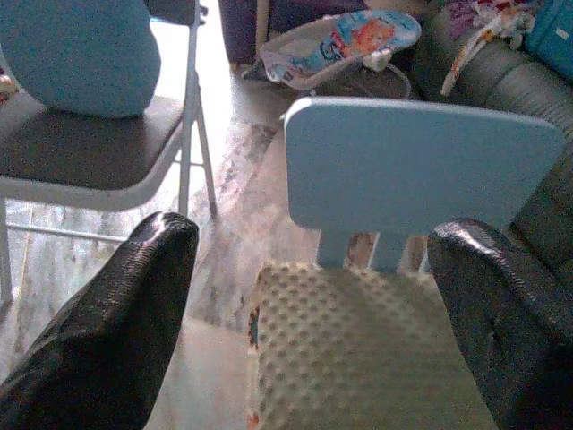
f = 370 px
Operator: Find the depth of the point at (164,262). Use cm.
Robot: ~7.8 cm
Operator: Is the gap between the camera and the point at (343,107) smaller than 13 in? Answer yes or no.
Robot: no
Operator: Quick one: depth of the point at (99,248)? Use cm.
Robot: ~96.7 cm
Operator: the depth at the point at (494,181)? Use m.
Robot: ~0.491 m
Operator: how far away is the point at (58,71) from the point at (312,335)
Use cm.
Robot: ~64.8 cm
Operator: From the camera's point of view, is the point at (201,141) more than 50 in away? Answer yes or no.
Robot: no
